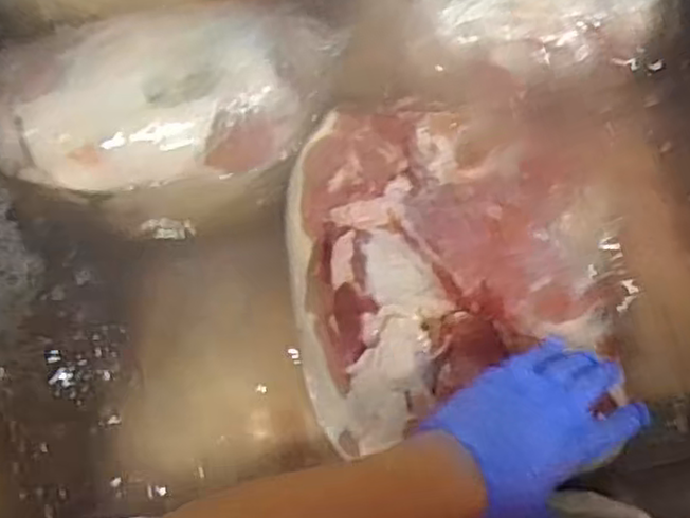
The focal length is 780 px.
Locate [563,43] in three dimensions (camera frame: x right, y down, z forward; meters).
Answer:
(0.188, -0.185, 0.673)

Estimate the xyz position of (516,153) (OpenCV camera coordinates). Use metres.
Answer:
(0.152, -0.093, 0.691)

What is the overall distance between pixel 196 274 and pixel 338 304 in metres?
0.174

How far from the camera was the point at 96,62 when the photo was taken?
671 millimetres

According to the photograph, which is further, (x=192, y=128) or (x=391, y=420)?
(x=192, y=128)

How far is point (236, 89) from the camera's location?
2.125ft

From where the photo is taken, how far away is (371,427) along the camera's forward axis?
58.5 cm

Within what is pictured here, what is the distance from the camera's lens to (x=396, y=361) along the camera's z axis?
0.585 metres

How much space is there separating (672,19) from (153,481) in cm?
60.5

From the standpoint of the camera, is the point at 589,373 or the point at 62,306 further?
the point at 62,306

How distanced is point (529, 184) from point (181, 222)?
1.006 feet

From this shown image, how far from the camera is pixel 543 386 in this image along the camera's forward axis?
536 mm

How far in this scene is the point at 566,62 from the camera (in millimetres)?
677

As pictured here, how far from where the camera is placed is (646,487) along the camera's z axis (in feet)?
2.252

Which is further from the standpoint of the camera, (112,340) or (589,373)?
(112,340)

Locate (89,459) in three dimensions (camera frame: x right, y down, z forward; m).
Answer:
(-0.226, 0.177, 0.686)

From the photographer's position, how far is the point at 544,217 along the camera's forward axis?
0.676 metres

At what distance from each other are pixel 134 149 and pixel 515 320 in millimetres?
348

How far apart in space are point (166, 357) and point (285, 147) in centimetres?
22.0

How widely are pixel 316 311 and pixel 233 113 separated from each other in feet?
0.586

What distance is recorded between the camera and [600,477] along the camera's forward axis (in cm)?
68.2
